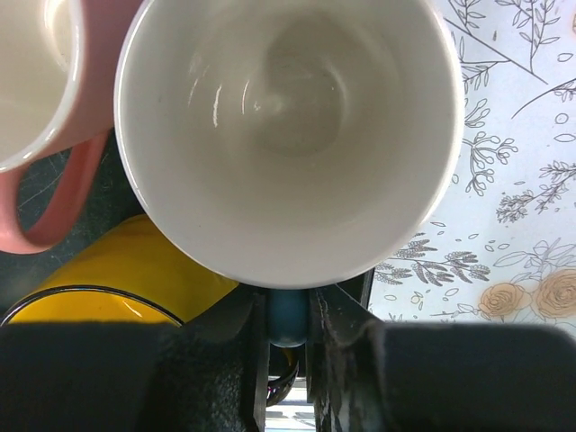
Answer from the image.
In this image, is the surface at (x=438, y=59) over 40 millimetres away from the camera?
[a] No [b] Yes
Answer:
b
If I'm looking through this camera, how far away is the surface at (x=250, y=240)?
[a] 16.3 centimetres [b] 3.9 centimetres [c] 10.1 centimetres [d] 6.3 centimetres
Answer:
c
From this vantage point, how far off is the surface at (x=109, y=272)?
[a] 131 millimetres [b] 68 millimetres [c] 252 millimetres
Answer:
a
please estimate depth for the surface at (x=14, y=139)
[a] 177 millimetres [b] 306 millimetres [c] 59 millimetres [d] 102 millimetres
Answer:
d
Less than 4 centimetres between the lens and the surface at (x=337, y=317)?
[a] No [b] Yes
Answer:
a
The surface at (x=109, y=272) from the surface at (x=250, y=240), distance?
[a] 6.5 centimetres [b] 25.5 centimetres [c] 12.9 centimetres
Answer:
a
